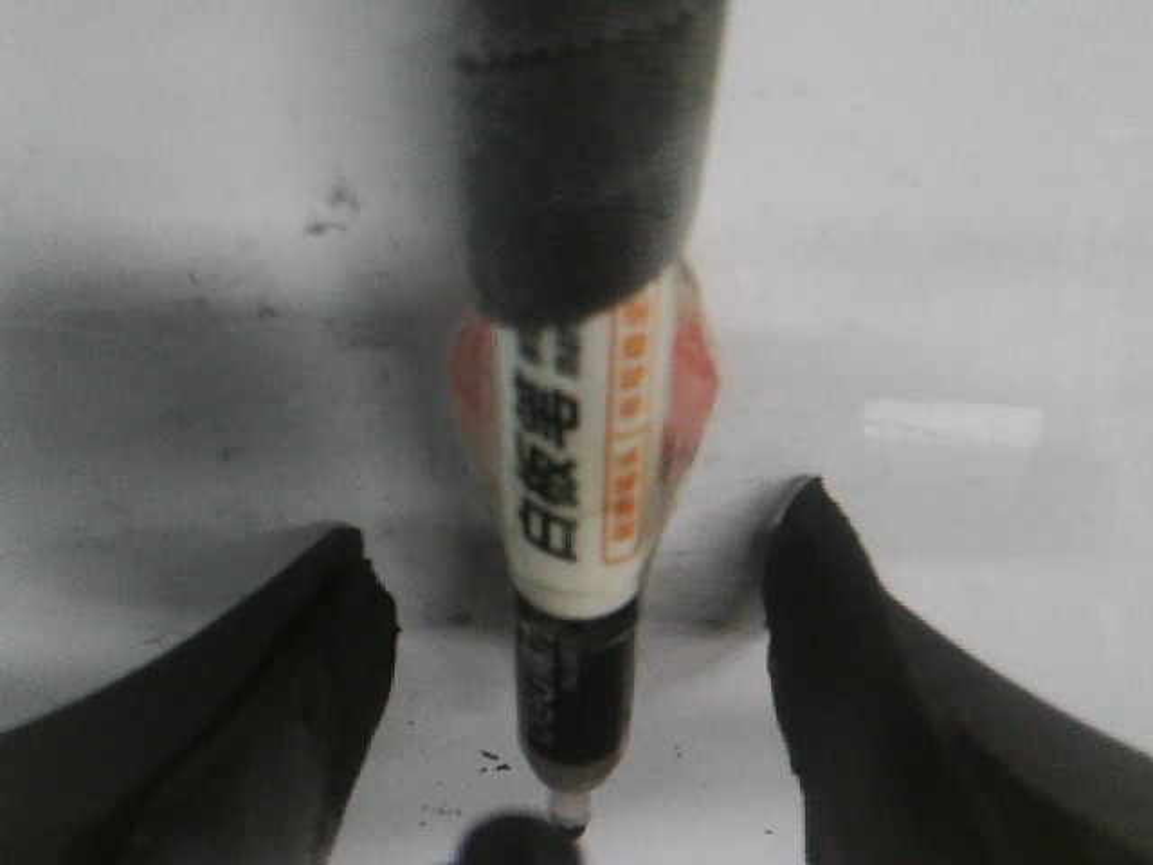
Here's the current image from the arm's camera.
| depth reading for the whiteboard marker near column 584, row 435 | 0.081 m |
